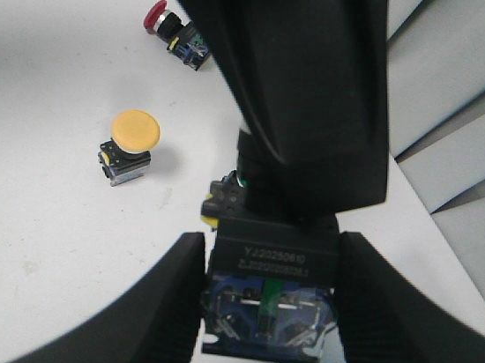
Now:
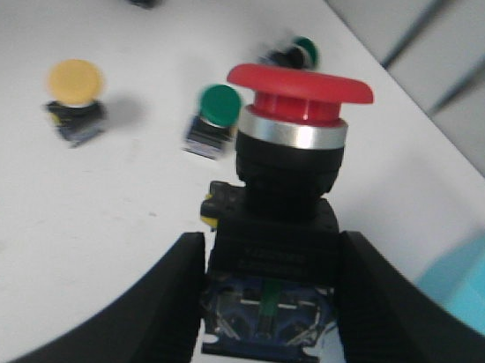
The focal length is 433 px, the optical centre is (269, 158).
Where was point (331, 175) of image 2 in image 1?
moved
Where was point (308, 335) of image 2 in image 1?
moved
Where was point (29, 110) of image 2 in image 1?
[80, 144]
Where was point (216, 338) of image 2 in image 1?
moved
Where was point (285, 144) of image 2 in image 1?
moved
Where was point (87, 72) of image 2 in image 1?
[149, 125]
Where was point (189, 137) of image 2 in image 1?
hidden
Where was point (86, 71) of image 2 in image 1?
[148, 124]
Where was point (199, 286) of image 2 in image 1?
on the gripper
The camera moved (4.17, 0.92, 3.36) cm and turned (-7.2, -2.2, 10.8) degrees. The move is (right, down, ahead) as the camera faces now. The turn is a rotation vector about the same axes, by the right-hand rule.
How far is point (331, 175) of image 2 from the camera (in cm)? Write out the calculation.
In image 1: it moved, so can't triangulate
Depth by eye ≈ 11.8 cm
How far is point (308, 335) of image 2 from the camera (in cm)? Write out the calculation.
In image 1: it moved, so can't triangulate
Depth by eye ≈ 12.0 cm
